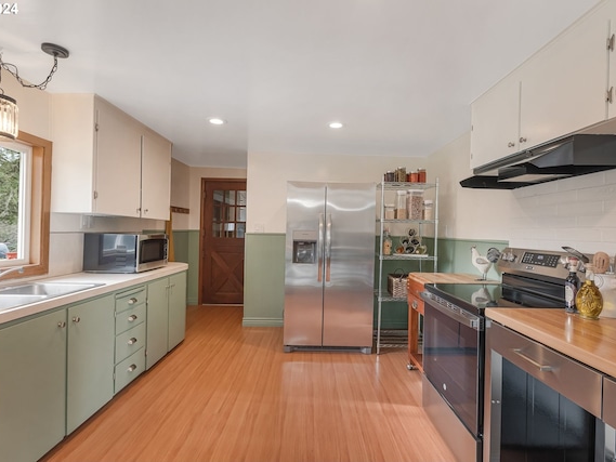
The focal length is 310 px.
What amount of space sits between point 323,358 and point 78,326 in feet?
6.88

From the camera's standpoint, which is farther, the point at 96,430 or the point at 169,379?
the point at 169,379

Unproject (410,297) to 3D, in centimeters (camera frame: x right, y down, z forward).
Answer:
(94, 60, 280)

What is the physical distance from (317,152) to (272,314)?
2.16m

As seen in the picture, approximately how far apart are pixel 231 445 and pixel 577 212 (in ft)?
7.87

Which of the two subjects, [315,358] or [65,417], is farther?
[315,358]

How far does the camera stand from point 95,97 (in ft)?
7.91

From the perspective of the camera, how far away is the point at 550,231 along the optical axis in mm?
1928

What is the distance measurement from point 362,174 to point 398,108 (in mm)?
1522

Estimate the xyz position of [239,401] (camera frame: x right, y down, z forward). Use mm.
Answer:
(-500, 1261, 2313)

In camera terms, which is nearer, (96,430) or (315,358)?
(96,430)

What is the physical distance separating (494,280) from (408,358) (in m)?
1.12

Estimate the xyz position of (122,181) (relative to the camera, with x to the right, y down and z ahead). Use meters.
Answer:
(-1.61, -0.44, 2.77)

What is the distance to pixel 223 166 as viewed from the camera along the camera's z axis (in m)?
4.97

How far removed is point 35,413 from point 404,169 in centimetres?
338

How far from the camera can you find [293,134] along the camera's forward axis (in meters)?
3.25

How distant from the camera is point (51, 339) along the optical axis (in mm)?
1719

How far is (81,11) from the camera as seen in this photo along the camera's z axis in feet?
4.83

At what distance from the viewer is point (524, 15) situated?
138 cm

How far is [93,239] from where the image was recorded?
2.72 m

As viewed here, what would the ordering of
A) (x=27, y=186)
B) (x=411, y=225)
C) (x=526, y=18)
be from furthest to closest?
(x=411, y=225) → (x=27, y=186) → (x=526, y=18)

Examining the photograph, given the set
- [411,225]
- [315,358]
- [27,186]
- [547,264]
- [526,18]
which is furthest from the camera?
[411,225]

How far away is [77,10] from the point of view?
4.80 ft
